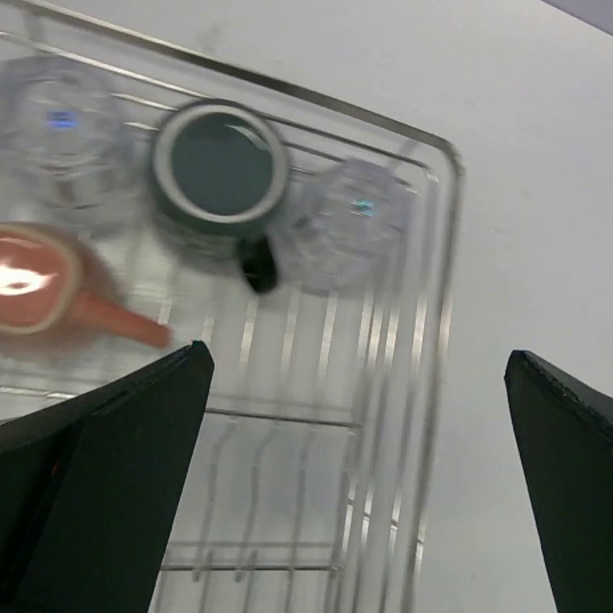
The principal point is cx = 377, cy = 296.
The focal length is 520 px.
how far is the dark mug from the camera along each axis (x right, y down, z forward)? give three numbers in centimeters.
(-9.2, -7.9, 30.0)
